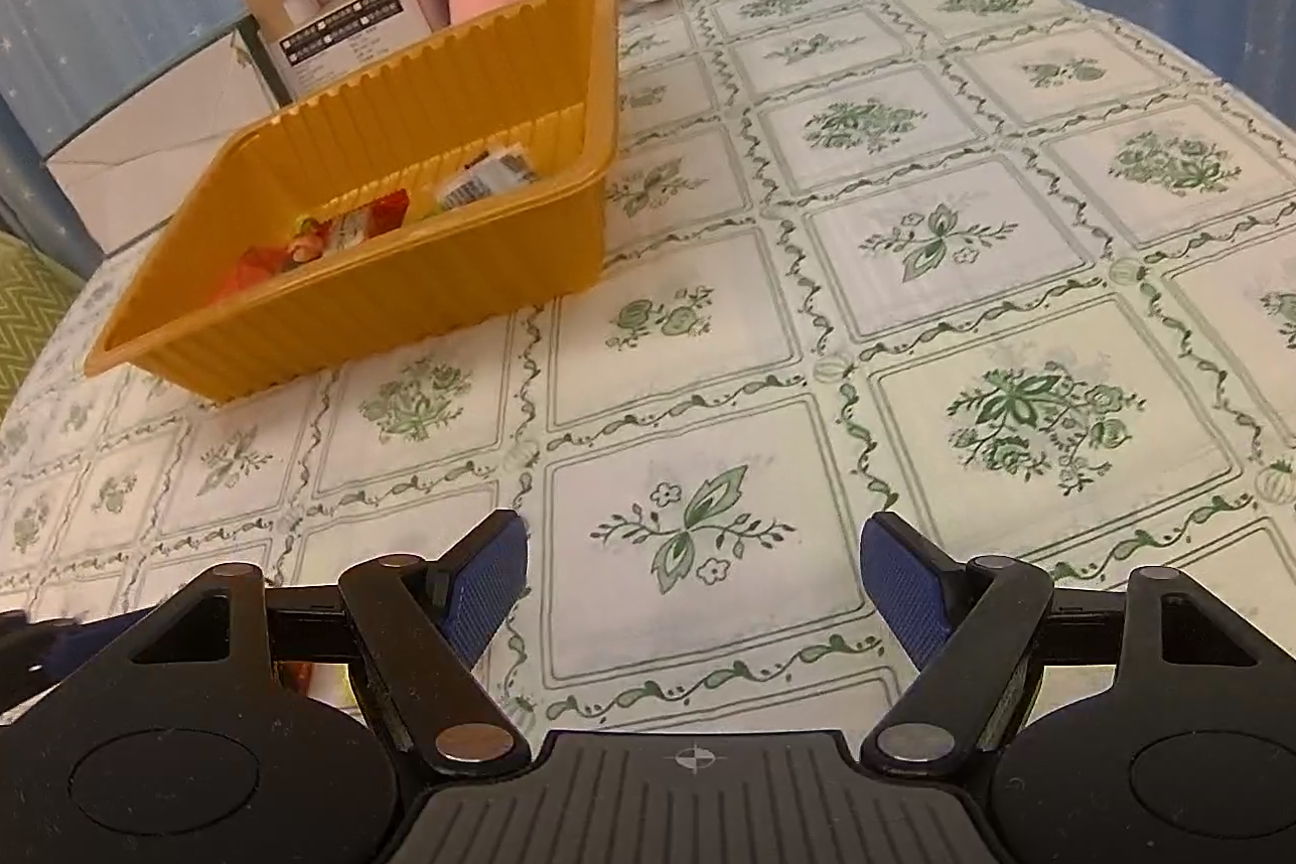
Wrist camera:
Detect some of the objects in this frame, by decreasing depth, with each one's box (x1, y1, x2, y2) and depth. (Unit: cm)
1. white box: [46, 28, 279, 253], 52.9 cm
2. red snack package: [367, 188, 410, 239], 34.2 cm
3. white small packet: [437, 146, 538, 210], 33.2 cm
4. red snack package: [208, 247, 285, 303], 32.8 cm

